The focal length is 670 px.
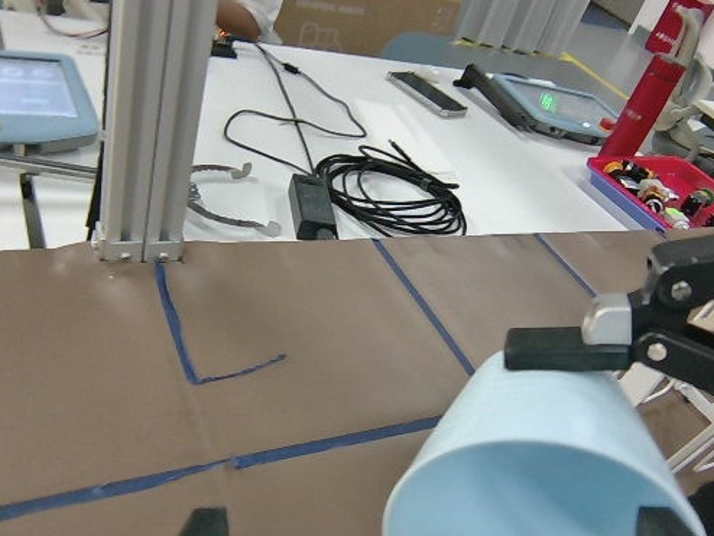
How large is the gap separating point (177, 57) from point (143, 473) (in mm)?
281

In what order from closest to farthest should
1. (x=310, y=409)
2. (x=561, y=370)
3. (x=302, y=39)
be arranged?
(x=561, y=370) < (x=310, y=409) < (x=302, y=39)

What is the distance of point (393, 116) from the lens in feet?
3.87

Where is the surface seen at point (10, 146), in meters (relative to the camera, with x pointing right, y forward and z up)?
(-0.378, 0.753, 0.133)

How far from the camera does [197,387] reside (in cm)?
49.7

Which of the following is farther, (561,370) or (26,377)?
(26,377)

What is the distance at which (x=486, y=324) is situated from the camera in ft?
2.17

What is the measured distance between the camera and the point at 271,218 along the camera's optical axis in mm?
827

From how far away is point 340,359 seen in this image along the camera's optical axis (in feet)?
1.85

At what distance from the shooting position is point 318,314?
0.60 meters

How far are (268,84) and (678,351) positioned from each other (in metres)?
1.02

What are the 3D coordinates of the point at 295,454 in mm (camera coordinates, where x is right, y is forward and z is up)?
(-44, 477, -133)

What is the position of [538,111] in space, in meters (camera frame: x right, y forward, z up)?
(0.364, 1.337, 0.313)

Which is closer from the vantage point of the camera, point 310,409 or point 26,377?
point 26,377

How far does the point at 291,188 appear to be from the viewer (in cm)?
86.3

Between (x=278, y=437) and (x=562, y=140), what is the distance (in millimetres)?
1051

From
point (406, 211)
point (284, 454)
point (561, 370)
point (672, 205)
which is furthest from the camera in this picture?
point (672, 205)

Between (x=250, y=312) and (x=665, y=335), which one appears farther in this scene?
(x=250, y=312)

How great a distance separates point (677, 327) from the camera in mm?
209

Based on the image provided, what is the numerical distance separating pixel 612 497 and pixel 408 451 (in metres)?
0.30

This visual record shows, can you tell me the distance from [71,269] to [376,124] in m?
0.68

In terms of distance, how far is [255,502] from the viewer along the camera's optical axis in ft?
1.44

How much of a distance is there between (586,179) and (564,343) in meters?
1.07
